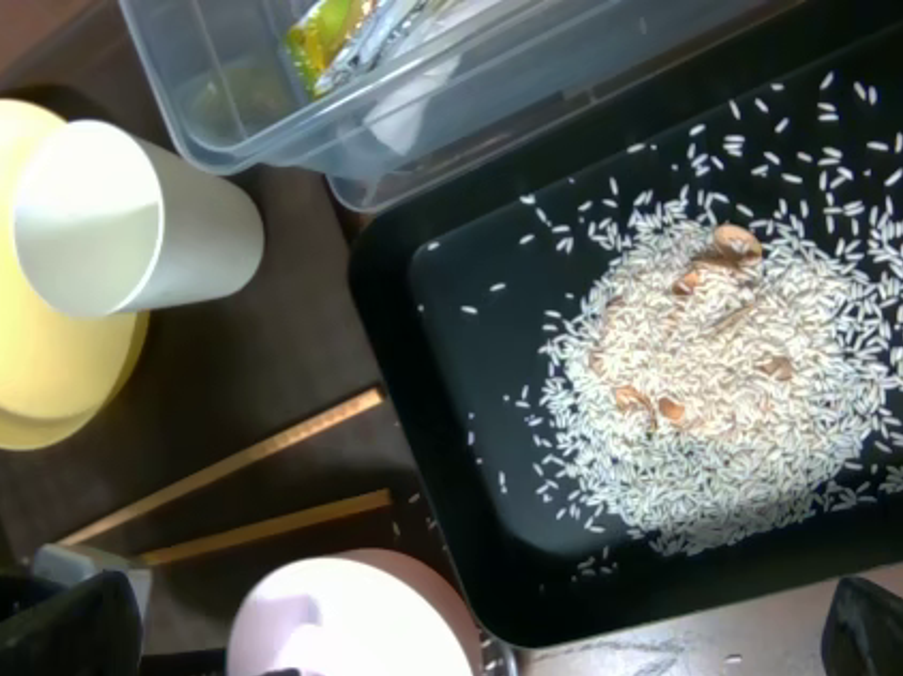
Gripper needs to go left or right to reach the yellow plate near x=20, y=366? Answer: Left
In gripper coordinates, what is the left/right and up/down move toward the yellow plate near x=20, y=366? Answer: Left 10.2 in, then down 3.3 in
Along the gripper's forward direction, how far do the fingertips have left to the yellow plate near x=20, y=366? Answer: 11.3 in
